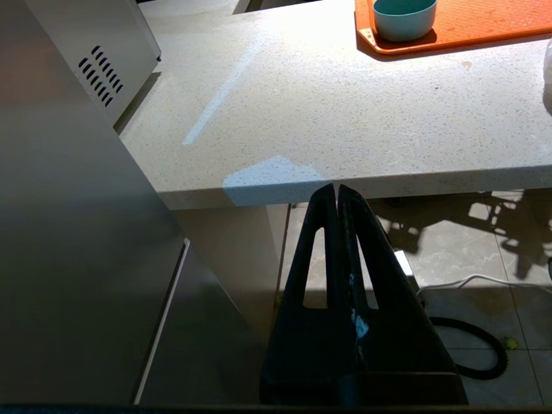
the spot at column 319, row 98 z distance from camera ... 618 mm
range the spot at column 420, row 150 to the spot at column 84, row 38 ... 500 mm
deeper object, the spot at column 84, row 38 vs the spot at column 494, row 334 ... the spot at column 494, row 334
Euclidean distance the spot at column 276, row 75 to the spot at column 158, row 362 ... 528 mm
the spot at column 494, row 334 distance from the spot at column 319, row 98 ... 886 mm
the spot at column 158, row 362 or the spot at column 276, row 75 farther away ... the spot at column 276, row 75
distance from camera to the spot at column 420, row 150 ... 467 mm
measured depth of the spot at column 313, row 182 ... 486 mm
